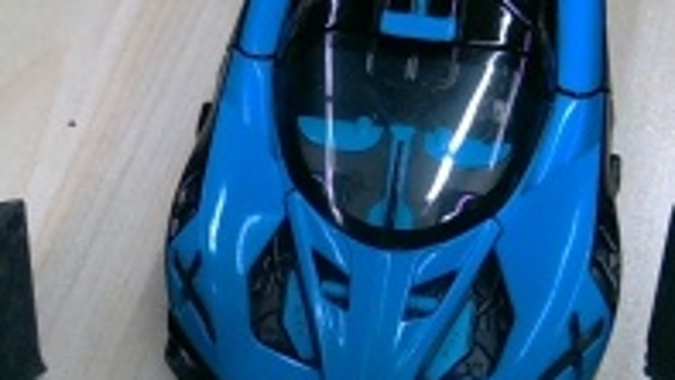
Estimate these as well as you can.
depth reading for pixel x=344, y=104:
0.121 m.
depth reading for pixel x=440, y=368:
0.108 m.
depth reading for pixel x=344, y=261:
0.111 m.
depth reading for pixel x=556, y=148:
0.117 m.
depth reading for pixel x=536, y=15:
0.126 m.
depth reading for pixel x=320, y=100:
0.121 m.
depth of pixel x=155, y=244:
0.136 m.
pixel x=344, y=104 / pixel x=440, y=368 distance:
0.044 m.
